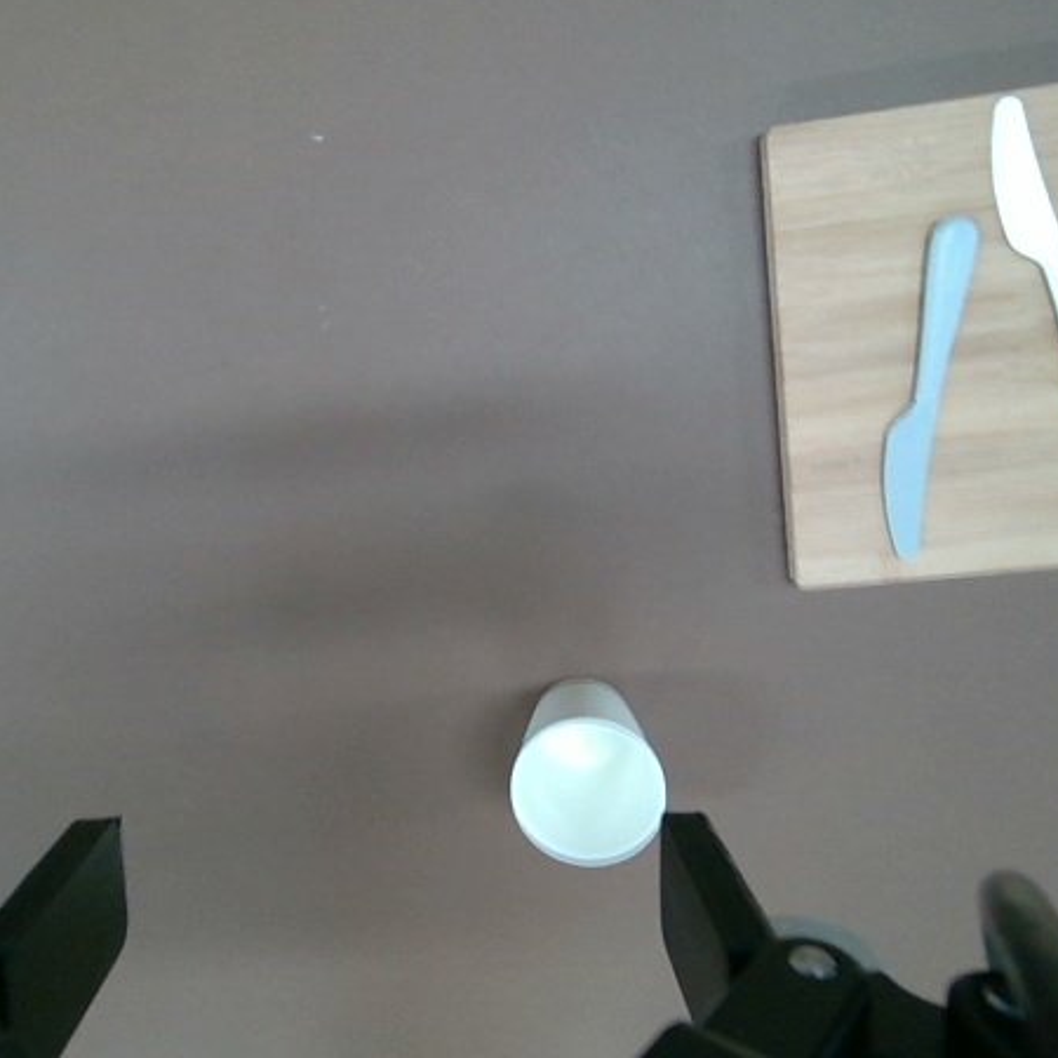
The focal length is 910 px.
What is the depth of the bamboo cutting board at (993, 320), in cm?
46.0
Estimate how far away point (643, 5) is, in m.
0.456
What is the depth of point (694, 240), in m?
0.474
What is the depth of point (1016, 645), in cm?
49.5
